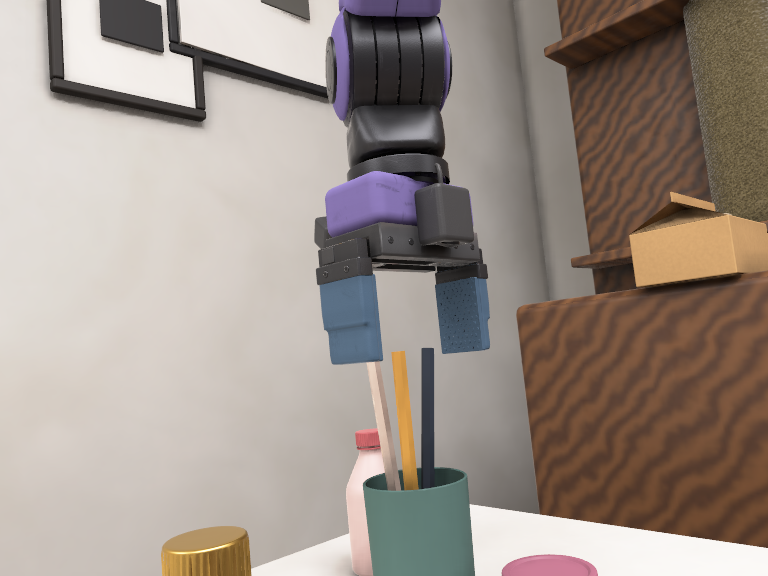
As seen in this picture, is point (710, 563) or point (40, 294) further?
point (40, 294)

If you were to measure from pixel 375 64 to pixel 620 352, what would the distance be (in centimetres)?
72.7

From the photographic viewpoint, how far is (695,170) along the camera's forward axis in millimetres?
1425

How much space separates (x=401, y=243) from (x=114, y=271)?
89.5cm

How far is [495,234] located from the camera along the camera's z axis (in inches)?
76.81

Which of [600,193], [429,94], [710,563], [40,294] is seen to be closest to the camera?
[429,94]

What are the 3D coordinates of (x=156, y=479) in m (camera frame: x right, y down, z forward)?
(-0.415, 0.350, 1.113)

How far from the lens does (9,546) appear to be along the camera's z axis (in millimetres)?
945

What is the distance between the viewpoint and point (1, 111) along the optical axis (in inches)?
40.24

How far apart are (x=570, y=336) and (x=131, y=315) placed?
785mm

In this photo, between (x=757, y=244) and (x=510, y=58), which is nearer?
(x=757, y=244)

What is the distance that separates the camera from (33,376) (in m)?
1.000

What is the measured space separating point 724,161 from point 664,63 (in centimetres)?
32.9

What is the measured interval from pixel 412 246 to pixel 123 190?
932 mm

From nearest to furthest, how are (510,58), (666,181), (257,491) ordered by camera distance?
1. (257,491)
2. (666,181)
3. (510,58)

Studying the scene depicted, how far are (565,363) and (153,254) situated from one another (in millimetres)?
784

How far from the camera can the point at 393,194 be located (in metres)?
0.373

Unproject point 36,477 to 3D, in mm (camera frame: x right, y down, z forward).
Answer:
(-560, 306, 983)

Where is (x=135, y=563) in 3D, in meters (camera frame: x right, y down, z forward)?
(-0.435, 0.483, 1.068)

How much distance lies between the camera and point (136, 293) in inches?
44.69

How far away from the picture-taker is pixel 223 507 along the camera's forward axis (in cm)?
119.4

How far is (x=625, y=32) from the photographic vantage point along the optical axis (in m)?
1.479
